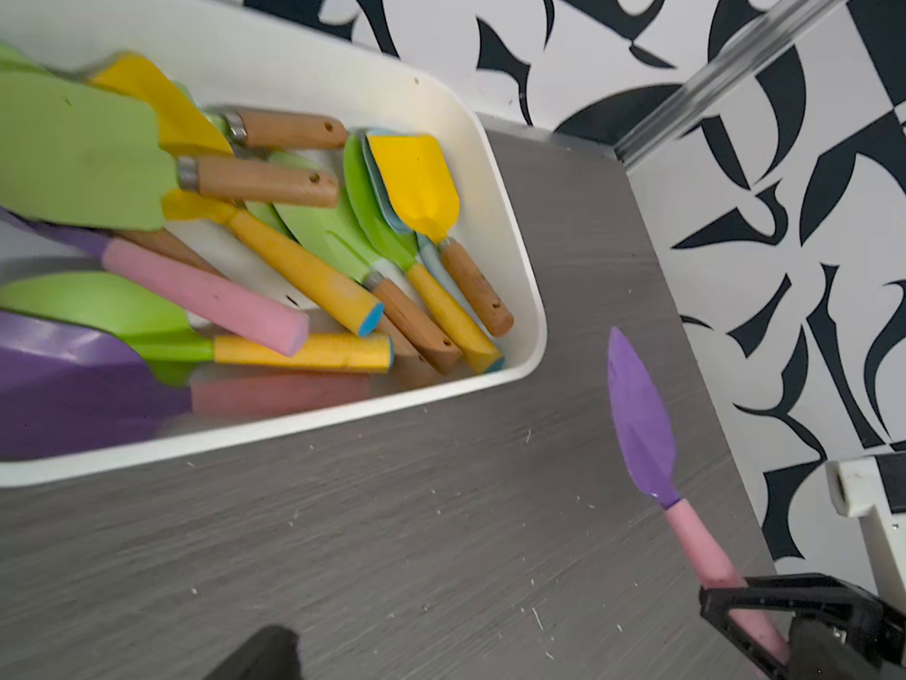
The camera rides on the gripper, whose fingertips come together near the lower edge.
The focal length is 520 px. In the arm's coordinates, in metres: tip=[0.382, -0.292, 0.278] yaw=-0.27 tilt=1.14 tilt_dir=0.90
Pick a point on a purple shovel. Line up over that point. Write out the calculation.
Purple shovel: pixel (638, 410)
Going straight down, the gripper lands at: (204, 675)
Error right in the picture ≈ 0.173 m
Error up in the picture ≈ 0.134 m
Picture right, in the arm's axes = (cos(yaw), sin(yaw)) = (cos(-0.27), sin(-0.27)) = (0.964, -0.267)
Picture up, in the arm's axes = (-sin(yaw), cos(yaw)) = (0.267, 0.964)
Move = error right * picture right + error up * picture up = 0.173 * (0.964, -0.267) + 0.134 * (0.267, 0.964) = (0.203, 0.083) m
Goal = tip + move = (0.382, -0.292) + (0.203, 0.083) = (0.585, -0.209) m
Length of the move = sqrt(0.203^2 + 0.083^2) = 0.219 m
Lined up already (within 0.02 m)? 0.219 >= 0.02, so no
